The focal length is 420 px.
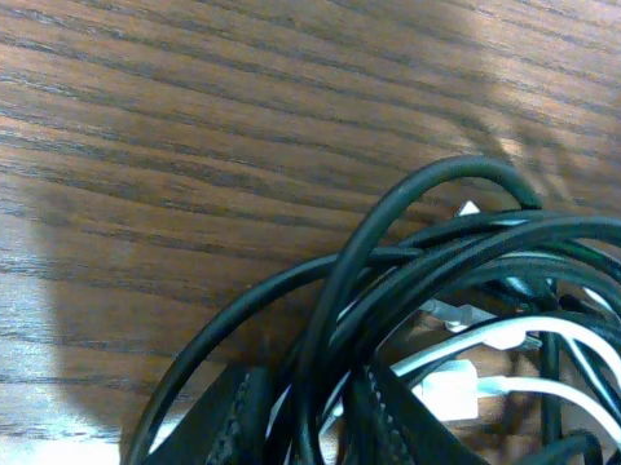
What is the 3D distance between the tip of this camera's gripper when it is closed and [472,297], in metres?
0.05

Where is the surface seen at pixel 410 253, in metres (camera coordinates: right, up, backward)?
(0.022, -0.005, -0.095)

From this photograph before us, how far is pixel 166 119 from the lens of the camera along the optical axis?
0.08m

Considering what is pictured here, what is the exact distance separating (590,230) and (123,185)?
10.6 centimetres

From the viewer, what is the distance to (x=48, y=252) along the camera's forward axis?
80mm

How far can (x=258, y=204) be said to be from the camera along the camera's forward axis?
0.302ft

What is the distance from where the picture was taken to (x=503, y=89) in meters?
0.11

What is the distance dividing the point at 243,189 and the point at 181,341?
0.118 feet

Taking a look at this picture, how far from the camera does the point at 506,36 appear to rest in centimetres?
10.6

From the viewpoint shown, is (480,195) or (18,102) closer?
(18,102)

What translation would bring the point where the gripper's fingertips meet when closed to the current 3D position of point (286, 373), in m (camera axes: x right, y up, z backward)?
(-0.001, 0.003, 0.003)

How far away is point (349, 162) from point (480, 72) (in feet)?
0.14

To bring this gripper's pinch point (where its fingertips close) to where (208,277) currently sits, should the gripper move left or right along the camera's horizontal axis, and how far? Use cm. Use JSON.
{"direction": "left", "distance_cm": 1.8}

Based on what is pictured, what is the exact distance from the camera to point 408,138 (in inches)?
3.98

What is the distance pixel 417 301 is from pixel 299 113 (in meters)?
0.05

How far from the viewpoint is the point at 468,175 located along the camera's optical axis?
104 mm

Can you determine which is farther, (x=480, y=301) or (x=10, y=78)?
(x=480, y=301)

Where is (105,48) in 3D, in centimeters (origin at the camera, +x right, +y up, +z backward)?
(-3.9, 3.5, -7.9)

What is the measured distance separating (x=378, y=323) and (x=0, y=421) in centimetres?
8.0

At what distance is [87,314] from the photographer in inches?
3.32

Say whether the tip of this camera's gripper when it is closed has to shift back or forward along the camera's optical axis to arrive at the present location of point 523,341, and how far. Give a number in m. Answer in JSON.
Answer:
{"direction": "forward", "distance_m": 0.020}

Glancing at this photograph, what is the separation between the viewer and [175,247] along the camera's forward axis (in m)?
0.09

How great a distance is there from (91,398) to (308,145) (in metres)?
0.07

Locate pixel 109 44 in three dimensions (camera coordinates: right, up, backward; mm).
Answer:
(-39, 36, -79)
